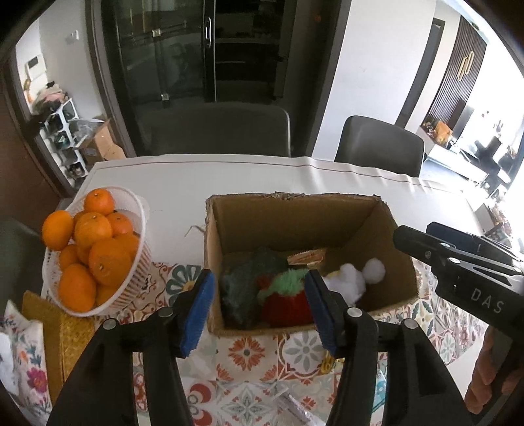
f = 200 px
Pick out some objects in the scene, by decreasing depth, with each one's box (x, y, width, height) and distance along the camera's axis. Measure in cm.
- cardboard box: [79, 120, 47, 46]; 110.2 cm
- black chair: [334, 116, 90, 61]; 51.7 cm
- black chair: [142, 102, 148, 55]; 45.9 cm
- white plastic basket: [42, 186, 110, 131]; 33.4 cm
- cardboard box: [204, 193, 214, 143]; 30.6 cm
- orange fruit: [106, 212, 27, 24]; 30.2 cm
- orange fruit: [84, 188, 31, 28]; 29.1 cm
- orange fruit: [114, 233, 26, 29]; 27.0 cm
- orange fruit: [74, 212, 38, 37]; 22.8 cm
- white plush toy: [324, 258, 61, 48]; 22.5 cm
- red and green plush toy: [257, 269, 56, 59]; 22.4 cm
- orange fruit: [96, 285, 22, 21]; 21.9 cm
- orange fruit: [88, 238, 44, 49]; 20.9 cm

